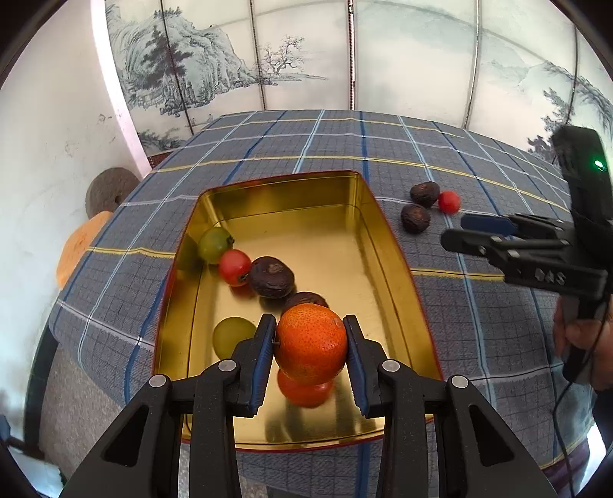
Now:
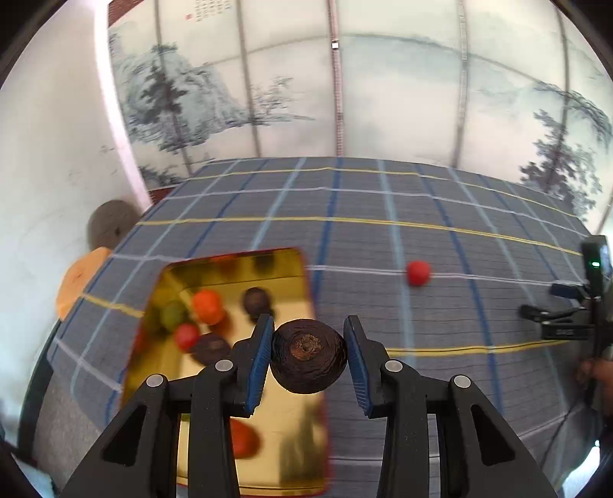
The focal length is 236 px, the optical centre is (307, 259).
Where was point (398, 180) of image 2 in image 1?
[421, 133]
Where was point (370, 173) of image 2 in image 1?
[394, 126]
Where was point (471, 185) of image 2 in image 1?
[487, 146]
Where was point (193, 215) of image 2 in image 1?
[215, 158]
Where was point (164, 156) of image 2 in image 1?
[166, 119]
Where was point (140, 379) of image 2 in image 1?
[176, 320]
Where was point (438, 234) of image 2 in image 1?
[467, 180]
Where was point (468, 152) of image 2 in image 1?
[478, 119]
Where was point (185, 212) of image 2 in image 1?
[205, 156]
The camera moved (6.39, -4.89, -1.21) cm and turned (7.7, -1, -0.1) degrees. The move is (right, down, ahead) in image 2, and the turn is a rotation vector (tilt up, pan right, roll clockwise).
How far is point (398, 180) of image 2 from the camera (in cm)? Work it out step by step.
In image 1: (421, 133)
Lens distortion: too large to triangulate
Depth ≈ 47.5 cm
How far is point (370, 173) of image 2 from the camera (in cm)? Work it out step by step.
In image 1: (394, 126)
Lens distortion: too large to triangulate
Depth ≈ 50.5 cm
